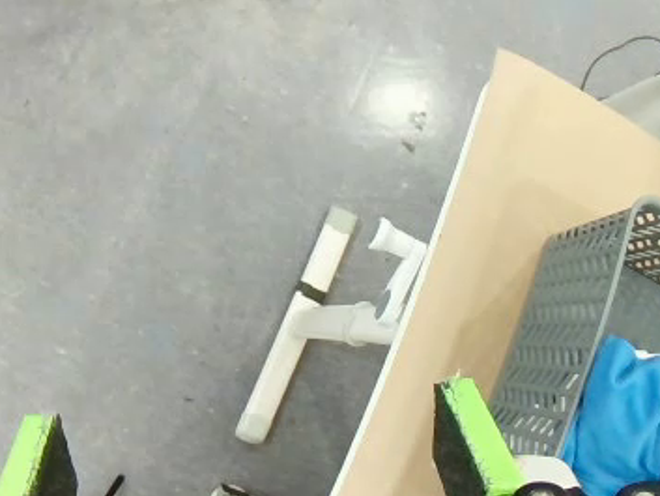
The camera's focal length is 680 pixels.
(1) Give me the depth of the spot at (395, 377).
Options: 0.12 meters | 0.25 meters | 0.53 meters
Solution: 0.53 meters
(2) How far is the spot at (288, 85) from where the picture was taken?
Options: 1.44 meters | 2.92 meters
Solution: 1.44 meters
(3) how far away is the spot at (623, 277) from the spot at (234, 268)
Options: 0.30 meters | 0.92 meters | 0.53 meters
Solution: 0.92 meters
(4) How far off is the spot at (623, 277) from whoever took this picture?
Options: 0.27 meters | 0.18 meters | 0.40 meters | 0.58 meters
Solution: 0.58 meters
